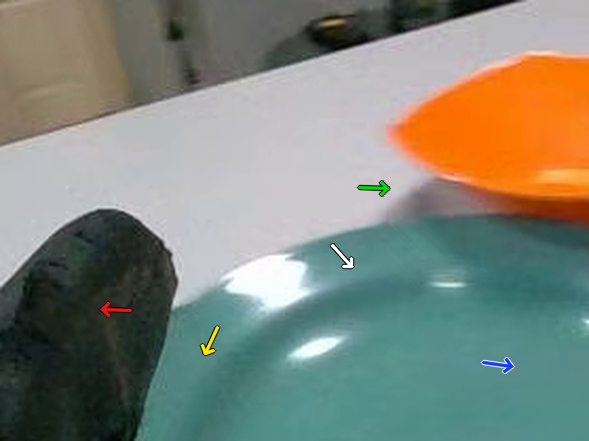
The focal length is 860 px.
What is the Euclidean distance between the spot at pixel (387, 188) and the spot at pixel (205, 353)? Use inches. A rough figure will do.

8 inches

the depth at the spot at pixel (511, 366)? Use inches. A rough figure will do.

13 inches

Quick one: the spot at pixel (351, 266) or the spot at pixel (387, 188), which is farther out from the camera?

The spot at pixel (387, 188)

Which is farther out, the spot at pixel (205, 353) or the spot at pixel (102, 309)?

The spot at pixel (205, 353)

